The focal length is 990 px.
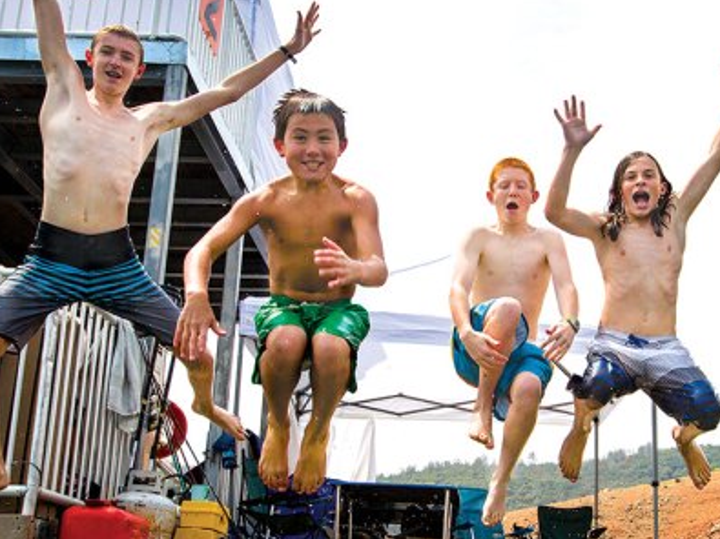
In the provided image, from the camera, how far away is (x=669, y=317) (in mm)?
5130

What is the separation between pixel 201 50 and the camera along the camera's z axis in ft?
28.4

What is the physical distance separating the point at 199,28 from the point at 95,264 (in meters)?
4.50

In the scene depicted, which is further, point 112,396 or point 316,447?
point 112,396

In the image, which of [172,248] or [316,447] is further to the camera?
[172,248]

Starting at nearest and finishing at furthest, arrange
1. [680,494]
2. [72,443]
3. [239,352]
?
1. [72,443]
2. [239,352]
3. [680,494]

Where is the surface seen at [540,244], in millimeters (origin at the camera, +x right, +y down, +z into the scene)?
(994, -136, 5382)

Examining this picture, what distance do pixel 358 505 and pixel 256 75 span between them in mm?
3277

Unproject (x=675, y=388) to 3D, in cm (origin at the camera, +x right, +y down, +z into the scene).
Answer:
(161, 61, 489)

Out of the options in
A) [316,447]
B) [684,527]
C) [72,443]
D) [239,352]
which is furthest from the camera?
[684,527]

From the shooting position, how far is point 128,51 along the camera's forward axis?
5013 millimetres

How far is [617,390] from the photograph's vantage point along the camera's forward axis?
4.98 m

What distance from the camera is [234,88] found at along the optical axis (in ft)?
15.9

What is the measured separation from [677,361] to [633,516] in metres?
22.8

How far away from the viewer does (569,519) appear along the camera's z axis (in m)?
8.98

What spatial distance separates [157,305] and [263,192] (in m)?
0.71

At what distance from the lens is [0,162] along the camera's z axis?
10.1 meters

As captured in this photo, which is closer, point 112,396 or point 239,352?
point 112,396

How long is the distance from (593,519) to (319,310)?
489 cm

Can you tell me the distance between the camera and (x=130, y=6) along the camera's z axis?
30.7 feet

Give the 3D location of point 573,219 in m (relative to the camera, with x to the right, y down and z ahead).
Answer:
(1.16, -0.27, 5.28)

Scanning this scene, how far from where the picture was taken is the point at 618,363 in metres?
4.97

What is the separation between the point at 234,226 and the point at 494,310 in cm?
139
